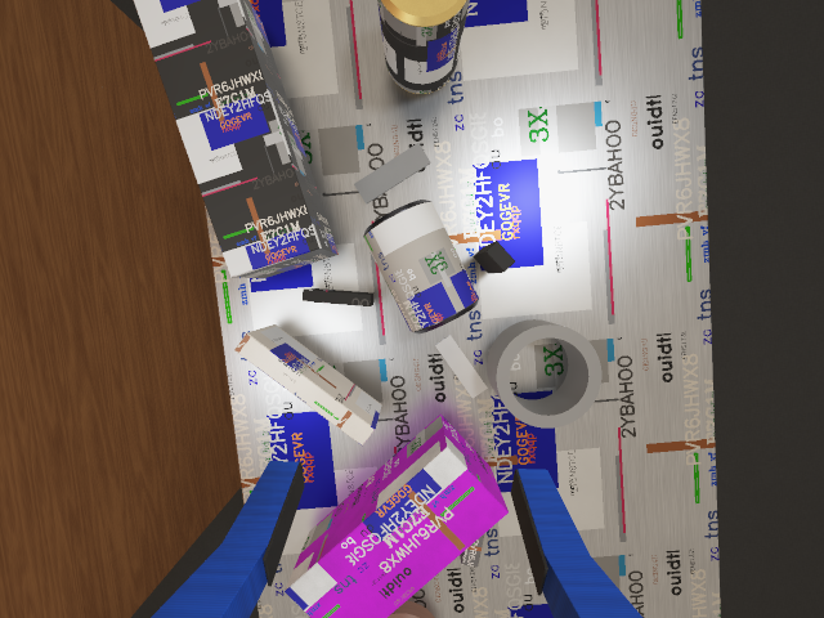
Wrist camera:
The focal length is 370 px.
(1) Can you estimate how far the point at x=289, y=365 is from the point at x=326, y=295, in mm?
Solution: 76 mm
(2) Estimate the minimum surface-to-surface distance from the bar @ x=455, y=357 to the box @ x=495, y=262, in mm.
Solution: 77 mm
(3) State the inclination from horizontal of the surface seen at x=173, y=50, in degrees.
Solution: 0°
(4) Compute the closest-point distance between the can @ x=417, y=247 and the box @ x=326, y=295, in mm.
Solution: 19 mm
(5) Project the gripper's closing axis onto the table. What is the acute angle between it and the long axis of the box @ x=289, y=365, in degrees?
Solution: 36°
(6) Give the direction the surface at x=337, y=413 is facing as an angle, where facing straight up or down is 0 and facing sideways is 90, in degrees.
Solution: 0°
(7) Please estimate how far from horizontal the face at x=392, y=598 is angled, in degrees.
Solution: 0°
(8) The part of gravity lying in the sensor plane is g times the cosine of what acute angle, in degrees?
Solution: 86°
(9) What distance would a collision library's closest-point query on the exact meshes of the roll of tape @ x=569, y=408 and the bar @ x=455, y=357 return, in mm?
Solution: 5 mm
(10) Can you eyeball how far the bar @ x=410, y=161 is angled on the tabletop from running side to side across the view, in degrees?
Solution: 32°
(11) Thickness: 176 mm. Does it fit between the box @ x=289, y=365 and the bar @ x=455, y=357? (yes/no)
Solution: No
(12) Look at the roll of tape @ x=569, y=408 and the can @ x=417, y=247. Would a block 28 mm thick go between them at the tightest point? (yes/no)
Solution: Yes
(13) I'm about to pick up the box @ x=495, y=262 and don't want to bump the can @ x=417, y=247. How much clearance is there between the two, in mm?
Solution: 18 mm
